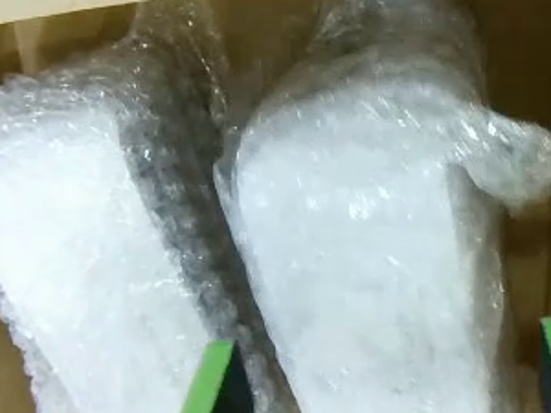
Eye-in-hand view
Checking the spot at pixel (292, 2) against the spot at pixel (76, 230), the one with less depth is the spot at pixel (76, 230).
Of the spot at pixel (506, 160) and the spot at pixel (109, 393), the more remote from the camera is the spot at pixel (109, 393).
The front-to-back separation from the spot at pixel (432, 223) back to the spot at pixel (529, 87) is 5.4 cm.
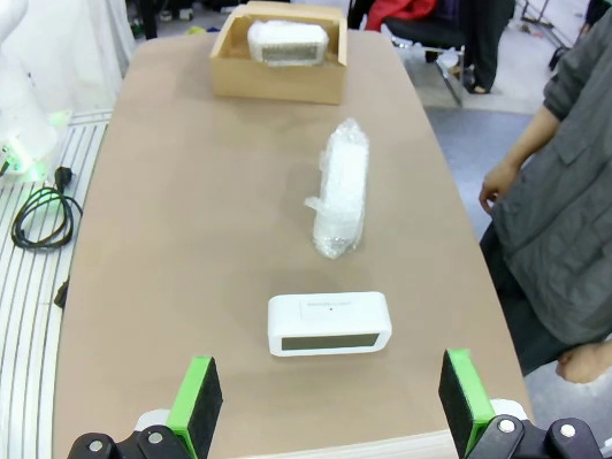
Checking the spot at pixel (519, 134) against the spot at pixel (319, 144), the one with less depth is the spot at pixel (319, 144).
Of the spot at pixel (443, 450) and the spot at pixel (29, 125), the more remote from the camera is the spot at pixel (29, 125).
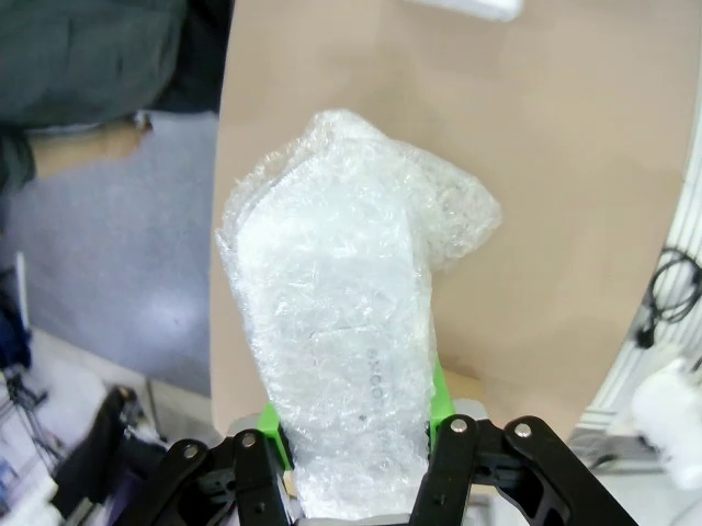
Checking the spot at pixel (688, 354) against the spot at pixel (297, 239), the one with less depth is the spot at pixel (297, 239).
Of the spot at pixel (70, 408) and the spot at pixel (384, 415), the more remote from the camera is the spot at pixel (70, 408).
